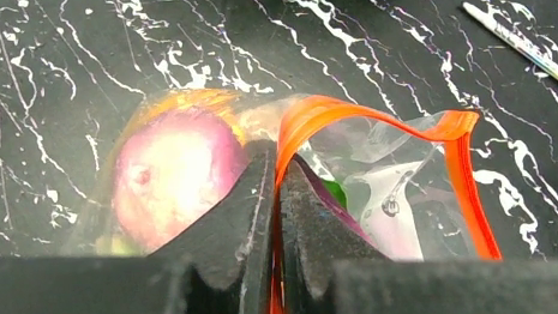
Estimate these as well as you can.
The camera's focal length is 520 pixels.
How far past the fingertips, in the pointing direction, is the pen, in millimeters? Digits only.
281
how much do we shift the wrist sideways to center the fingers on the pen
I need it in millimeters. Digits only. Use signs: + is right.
229
